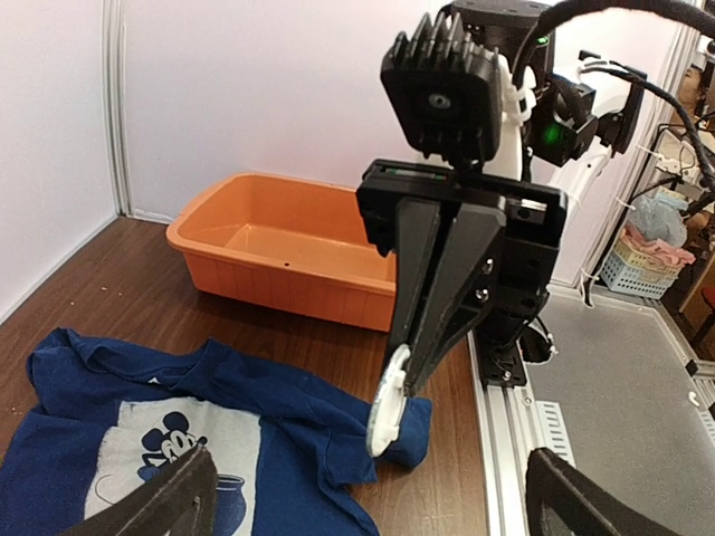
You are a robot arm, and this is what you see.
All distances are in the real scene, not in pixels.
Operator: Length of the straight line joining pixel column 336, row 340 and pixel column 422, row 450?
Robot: 201 mm
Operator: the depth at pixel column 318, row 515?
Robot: 305 mm
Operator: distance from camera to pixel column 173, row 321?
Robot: 478 mm
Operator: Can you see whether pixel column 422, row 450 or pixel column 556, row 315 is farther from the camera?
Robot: pixel column 556, row 315
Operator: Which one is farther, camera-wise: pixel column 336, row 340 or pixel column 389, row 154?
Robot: pixel column 389, row 154
